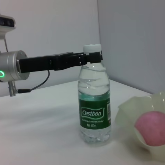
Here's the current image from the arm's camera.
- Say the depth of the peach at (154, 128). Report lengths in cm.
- 33.7 centimetres
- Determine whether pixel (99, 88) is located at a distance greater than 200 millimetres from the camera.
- Yes
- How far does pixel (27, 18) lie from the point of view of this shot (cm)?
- 72.2 centimetres
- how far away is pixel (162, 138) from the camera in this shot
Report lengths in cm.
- 34.2 centimetres
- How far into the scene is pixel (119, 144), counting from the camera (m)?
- 0.371 metres
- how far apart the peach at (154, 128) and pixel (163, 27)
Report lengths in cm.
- 29.7 centimetres
